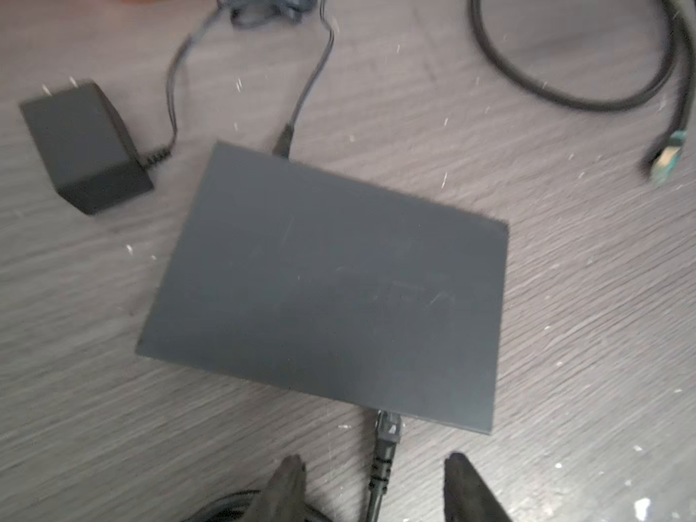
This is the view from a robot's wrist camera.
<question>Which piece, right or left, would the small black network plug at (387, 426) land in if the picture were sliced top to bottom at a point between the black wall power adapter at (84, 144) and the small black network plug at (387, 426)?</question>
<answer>right</answer>
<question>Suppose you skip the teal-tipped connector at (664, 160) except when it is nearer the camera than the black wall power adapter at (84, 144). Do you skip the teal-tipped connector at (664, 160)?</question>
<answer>yes</answer>
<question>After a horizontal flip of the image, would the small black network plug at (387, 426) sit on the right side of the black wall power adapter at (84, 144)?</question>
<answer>no</answer>
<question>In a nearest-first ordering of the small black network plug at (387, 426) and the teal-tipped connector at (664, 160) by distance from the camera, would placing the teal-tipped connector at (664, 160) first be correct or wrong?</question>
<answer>wrong</answer>
